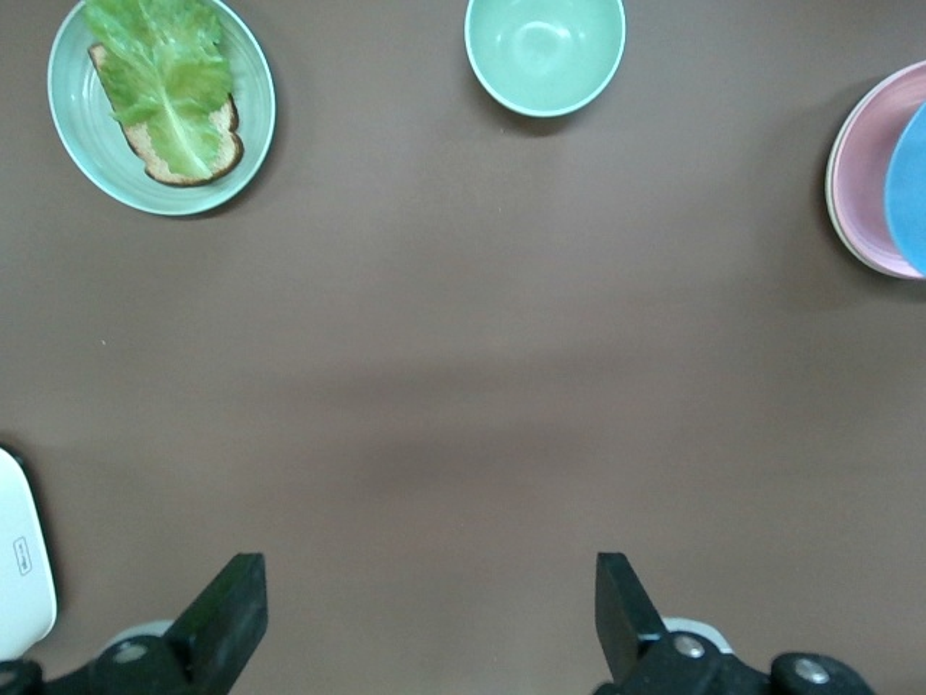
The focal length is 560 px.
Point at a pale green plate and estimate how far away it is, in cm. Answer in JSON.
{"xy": [91, 136], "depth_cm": 51.4}
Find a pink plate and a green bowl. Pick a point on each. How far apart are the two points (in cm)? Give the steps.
Pink plate: pixel (873, 129), depth ≈ 51.9 cm
Green bowl: pixel (544, 57), depth ≈ 50.5 cm
Gap across the image ≈ 31.4 cm
Depth gap = 51.9 - 50.5 = 1.4 cm
Total distance = √(gap across the image² + depth gap²) = √(31.4² + 1.4²) = 31.4 cm
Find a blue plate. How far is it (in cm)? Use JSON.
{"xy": [905, 184], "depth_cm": 53.0}
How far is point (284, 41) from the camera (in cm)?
51.3
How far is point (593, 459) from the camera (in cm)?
59.2
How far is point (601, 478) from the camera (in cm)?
59.6
